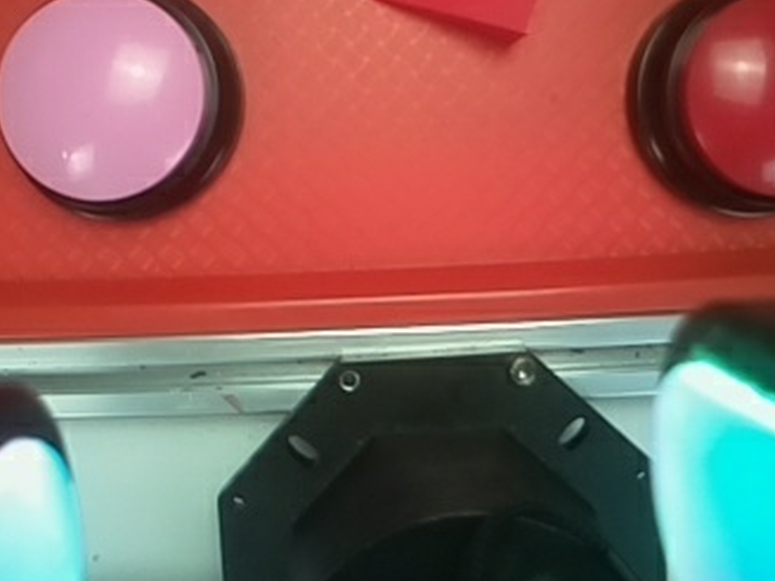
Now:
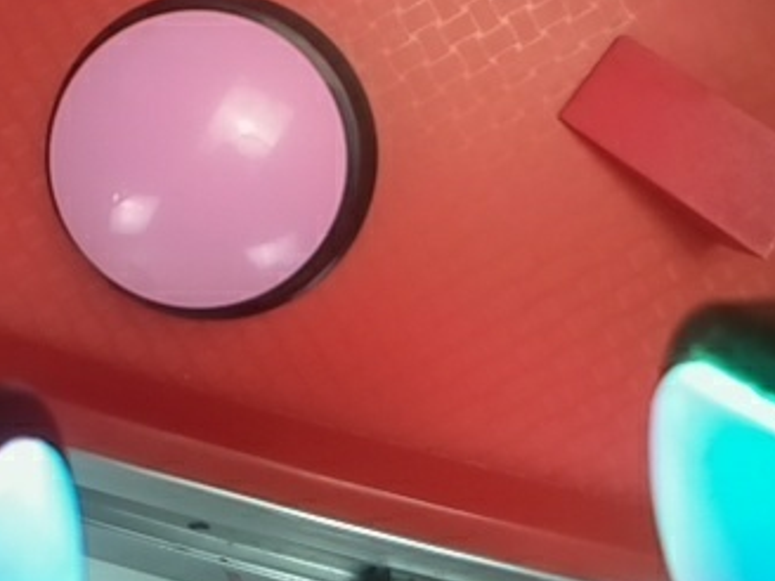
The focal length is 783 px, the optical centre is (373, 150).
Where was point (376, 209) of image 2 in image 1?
[251, 101]
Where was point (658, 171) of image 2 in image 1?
[438, 2]
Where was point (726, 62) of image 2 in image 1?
out of view
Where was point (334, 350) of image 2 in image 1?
[256, 214]
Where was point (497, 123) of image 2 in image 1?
[317, 12]
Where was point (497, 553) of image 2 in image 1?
[420, 321]
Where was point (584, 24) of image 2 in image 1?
out of view
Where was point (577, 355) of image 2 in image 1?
[436, 160]
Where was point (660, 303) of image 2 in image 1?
[485, 101]
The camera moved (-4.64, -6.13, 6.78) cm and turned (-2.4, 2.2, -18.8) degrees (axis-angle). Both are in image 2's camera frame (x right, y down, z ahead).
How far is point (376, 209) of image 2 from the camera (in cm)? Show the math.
Match in image 1: (251, 101)
Lens distortion: small
Corrected for the turn = (251, 101) rotated by (2.4, -2.2, 18.8) degrees = (248, 26)
Parallax in y = 26 - 209 = -183 px
Pixels from centre = 26 - 150 = -124 px
Depth = (focal length · move down - pixels from centre · move ahead) / parallax = (783 · (-6.13) - (-124) · 6.78) / (-183) = (-4799.79 - (-840.72)) / (-183) = -3959.07 / (-183) = 21.6 cm
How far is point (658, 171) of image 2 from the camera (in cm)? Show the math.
Match in image 1: (438, 2)
Lens distortion: small
Corrected for the turn = (438, 2) rotated by (2.4, -2.2, 18.8) degrees = (458, -7)
Parallax in x = 458 - 658 = -200 px
Pixels from centre = 458 - 373 = 85 px
Depth = (focal length · move right - pixels from centre · move ahead) / parallax = (783 · (-4.64) - 85 · 6.78) / (-200) = (-3633.12 - 576.3) / (-200) = -4209.42 / (-200) = 21.0 cm
